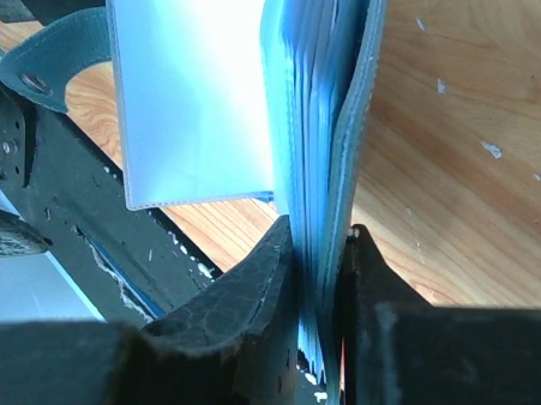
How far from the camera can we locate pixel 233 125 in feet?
0.546

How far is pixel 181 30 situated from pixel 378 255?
0.291ft

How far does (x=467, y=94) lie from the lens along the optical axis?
0.503ft

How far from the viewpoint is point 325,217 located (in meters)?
0.110

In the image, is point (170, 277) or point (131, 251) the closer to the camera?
point (170, 277)

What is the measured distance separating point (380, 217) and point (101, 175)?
0.209 meters

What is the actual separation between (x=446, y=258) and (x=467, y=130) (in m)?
0.048

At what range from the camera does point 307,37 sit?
10.3 cm

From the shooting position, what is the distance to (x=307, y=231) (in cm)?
11.3

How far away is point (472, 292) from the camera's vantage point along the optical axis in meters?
0.174

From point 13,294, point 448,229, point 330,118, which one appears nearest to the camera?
point 330,118

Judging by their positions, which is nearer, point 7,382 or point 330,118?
point 7,382

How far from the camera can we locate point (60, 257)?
1.364 ft

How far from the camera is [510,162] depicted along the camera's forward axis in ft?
0.491

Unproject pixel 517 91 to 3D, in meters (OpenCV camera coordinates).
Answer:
(0.073, -0.033, 0.142)

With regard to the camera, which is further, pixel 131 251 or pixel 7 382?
pixel 131 251

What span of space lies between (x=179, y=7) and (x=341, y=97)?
0.068 meters

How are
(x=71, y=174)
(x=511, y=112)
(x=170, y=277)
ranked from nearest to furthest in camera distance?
(x=511, y=112), (x=170, y=277), (x=71, y=174)

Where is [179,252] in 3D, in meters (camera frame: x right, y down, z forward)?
(-0.050, 0.028, 0.303)

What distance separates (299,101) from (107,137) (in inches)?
9.49

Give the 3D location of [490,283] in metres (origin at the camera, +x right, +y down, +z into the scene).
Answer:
(0.074, 0.028, 0.167)

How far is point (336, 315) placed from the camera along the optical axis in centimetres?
11.7
